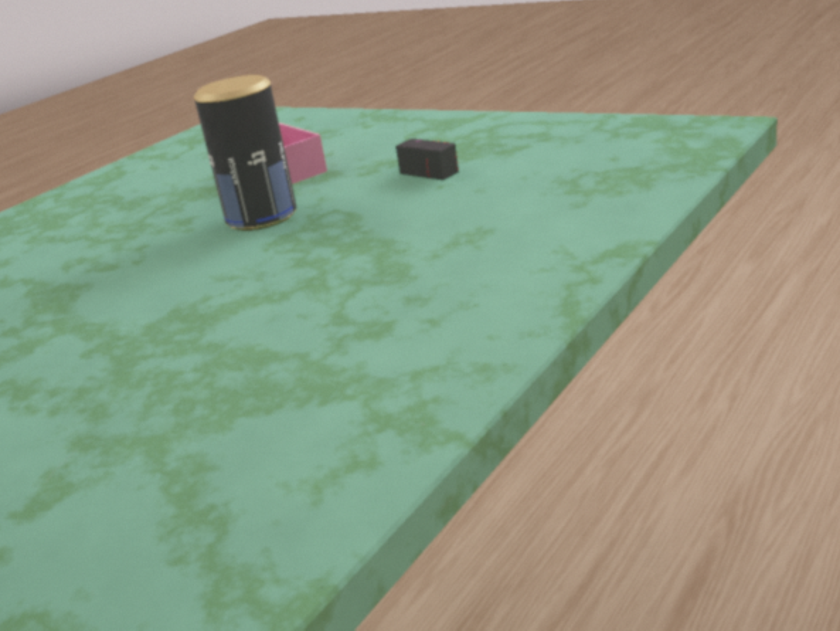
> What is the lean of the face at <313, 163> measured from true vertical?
~0 deg
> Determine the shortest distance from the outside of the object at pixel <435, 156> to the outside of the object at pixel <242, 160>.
~0.107 m
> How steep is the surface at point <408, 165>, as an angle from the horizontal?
~90 deg
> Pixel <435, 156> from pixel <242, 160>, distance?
~0.176 m
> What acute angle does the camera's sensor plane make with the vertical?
~27 deg
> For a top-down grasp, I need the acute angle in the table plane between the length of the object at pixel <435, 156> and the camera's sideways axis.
~42 deg
